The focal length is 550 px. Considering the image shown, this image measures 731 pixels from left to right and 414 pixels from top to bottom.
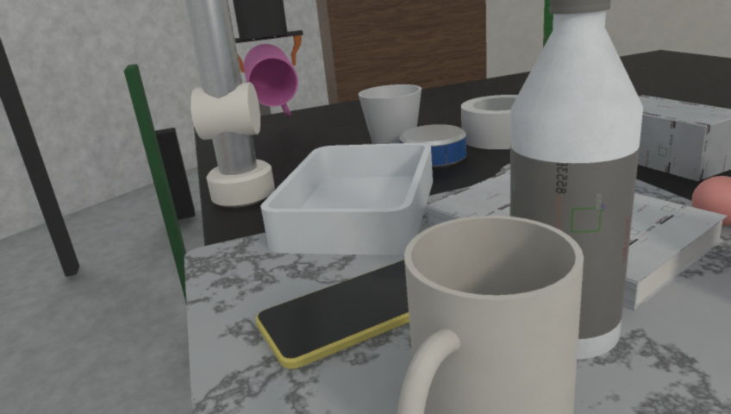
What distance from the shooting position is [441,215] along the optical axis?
503 mm

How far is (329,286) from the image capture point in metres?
0.427

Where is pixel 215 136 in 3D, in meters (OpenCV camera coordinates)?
(-0.167, -0.078, 0.608)

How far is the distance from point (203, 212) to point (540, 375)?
47.9 cm

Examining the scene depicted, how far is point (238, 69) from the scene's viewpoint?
59.6cm

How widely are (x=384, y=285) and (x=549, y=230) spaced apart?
7.58 inches

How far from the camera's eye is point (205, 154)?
83.7 cm

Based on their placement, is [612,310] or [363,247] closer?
[612,310]

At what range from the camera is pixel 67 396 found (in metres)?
1.658

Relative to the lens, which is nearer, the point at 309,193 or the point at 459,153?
the point at 309,193

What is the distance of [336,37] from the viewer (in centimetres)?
195.2

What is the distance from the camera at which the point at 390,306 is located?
39.3 cm

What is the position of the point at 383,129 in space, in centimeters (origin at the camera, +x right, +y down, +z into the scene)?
(2.4, -10.7, 75.5)

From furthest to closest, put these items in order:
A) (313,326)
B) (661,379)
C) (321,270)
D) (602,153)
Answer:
(321,270), (313,326), (661,379), (602,153)

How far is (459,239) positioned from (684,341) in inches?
7.16

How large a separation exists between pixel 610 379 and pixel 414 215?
0.725 ft

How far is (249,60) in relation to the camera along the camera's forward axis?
878 millimetres
